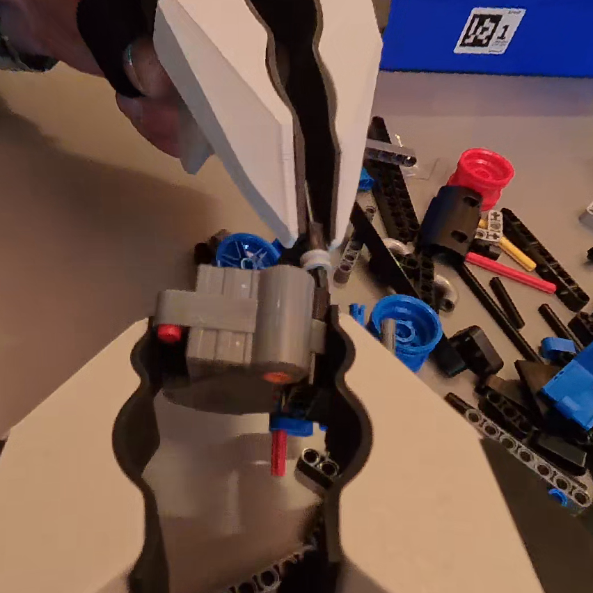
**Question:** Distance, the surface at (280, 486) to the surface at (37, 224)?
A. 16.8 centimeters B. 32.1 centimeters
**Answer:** A.

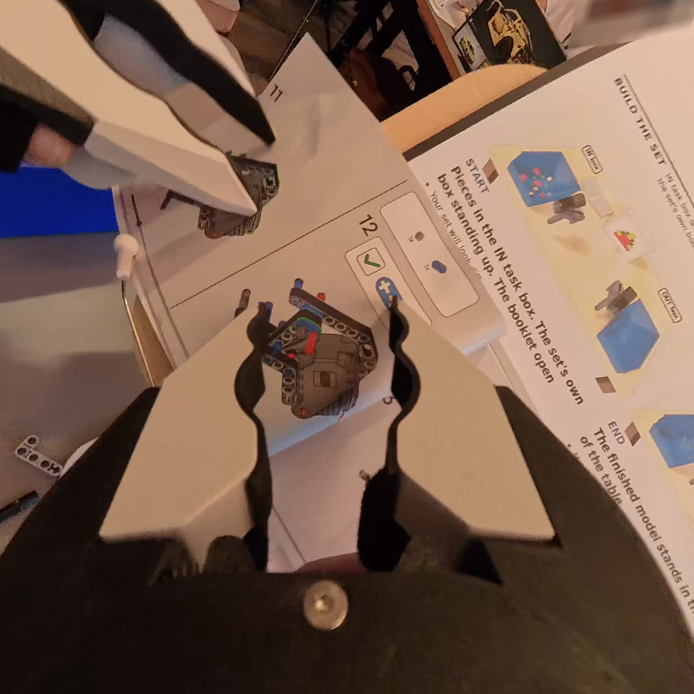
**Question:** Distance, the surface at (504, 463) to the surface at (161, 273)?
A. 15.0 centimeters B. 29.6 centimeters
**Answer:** A.

